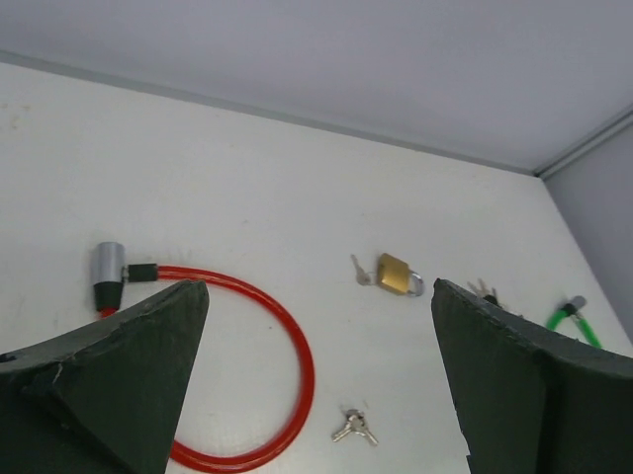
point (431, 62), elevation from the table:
144 millimetres.
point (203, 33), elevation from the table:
83 millimetres.
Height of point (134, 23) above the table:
70 millimetres.
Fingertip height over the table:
249 millimetres.
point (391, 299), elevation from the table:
0 millimetres.
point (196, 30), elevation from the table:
83 millimetres.
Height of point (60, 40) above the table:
24 millimetres.
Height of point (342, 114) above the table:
16 millimetres.
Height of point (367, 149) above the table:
0 millimetres.
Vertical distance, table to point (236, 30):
98 millimetres.
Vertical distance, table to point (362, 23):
160 millimetres.
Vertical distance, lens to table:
370 millimetres.
